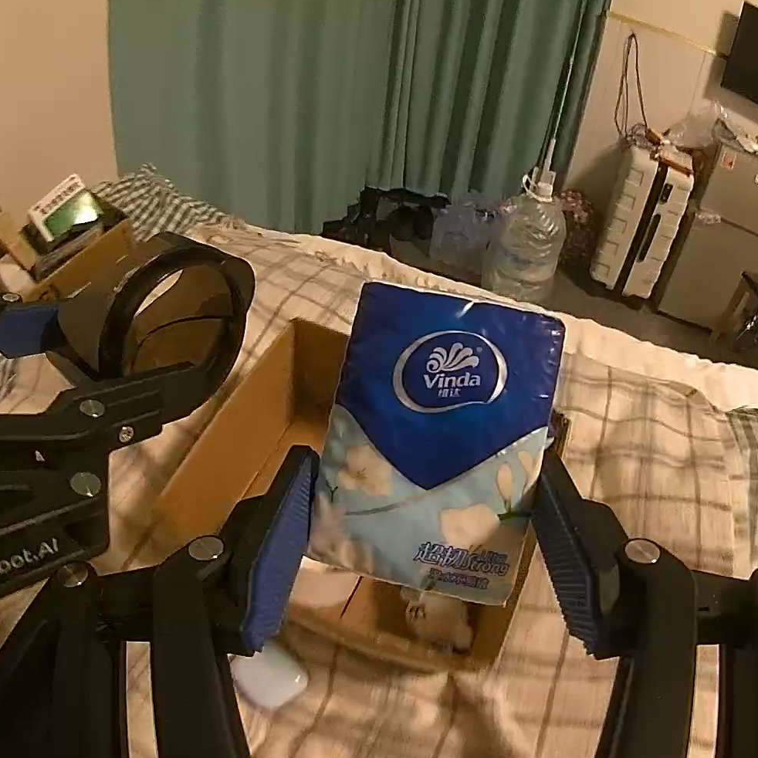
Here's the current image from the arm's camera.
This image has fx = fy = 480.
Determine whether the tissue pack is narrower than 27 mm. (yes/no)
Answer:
no
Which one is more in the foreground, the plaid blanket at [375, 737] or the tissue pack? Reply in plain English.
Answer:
The tissue pack is nearer.
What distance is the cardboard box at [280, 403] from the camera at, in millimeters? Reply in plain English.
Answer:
Close to 384 mm.
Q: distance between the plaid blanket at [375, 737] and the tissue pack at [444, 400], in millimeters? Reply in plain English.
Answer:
Estimated: 284 mm.
